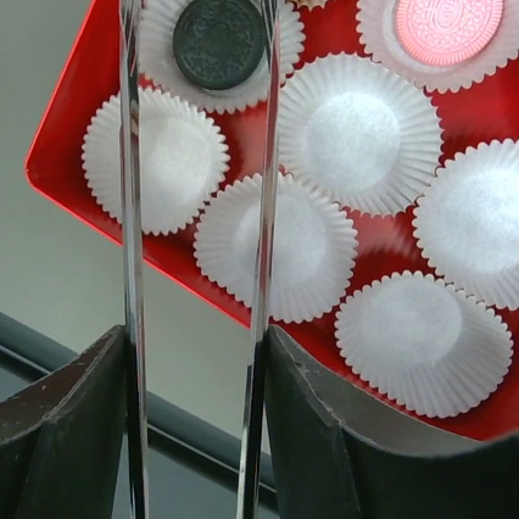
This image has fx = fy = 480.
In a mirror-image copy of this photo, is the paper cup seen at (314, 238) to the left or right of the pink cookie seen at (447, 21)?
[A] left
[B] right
B
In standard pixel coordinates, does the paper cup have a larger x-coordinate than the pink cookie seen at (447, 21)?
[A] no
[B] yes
A
